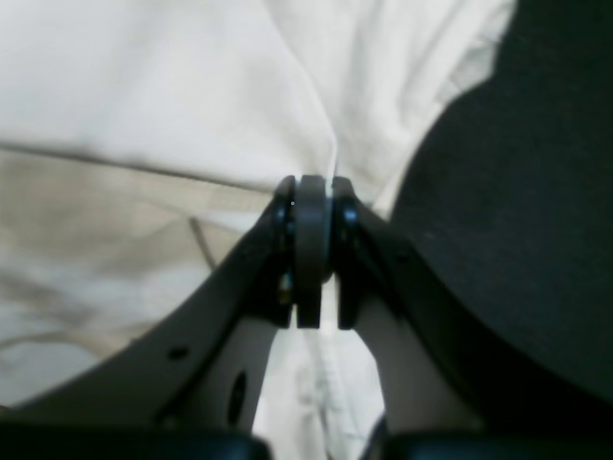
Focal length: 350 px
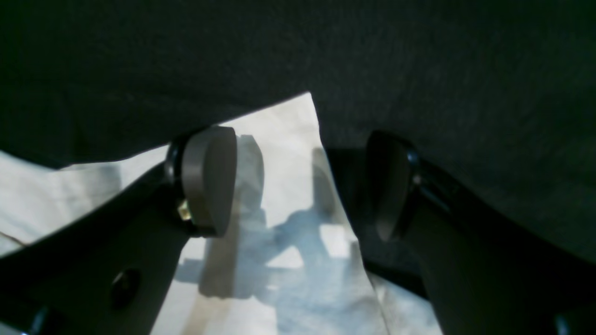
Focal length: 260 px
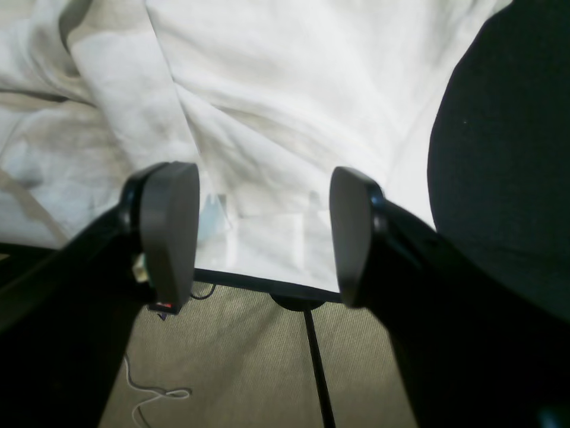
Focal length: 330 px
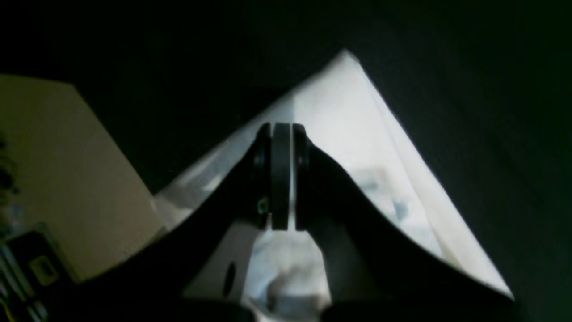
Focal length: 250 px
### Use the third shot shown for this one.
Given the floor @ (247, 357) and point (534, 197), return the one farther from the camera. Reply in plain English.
The floor @ (247, 357), I'd say.

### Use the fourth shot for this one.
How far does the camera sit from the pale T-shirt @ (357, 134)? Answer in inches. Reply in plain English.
That's 6.8 inches.

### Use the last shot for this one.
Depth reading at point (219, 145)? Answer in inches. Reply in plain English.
I'd say 7.9 inches.

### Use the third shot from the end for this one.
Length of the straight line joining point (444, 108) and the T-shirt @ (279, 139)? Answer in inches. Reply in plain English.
Somewhere around 3.2 inches.

